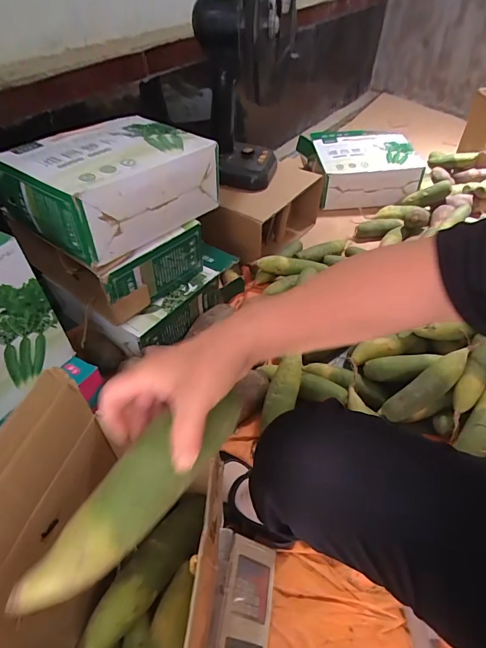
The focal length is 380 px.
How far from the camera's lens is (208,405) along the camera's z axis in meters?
0.286

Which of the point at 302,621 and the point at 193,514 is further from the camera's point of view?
the point at 302,621

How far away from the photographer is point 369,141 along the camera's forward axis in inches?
59.25

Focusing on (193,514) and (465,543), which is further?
(193,514)

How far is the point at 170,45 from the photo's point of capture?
1063 millimetres

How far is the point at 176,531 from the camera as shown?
465mm

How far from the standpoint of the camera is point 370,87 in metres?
2.347

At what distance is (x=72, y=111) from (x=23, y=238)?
31.1 cm

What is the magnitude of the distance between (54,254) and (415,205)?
3.880ft

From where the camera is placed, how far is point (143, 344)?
0.855 meters

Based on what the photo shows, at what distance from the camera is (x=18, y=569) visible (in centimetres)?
32.7

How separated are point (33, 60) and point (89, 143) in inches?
12.79

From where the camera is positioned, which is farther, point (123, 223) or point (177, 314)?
point (177, 314)

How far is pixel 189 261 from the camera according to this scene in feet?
2.999

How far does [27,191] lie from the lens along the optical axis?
2.367 feet

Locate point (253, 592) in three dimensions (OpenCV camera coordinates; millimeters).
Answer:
(16, 410, 551)

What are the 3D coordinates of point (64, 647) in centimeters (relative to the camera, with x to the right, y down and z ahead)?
(-19.8, 36.0, 40.2)

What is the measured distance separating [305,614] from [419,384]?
0.454 m

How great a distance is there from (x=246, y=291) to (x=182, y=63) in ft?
2.251

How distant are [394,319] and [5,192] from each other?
2.648 feet

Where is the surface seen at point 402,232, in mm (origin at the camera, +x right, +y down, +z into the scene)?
(531, -303, 1276)

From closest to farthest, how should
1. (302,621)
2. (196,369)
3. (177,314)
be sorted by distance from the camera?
(196,369) < (302,621) < (177,314)

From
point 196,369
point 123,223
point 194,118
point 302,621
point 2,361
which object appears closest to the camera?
point 196,369
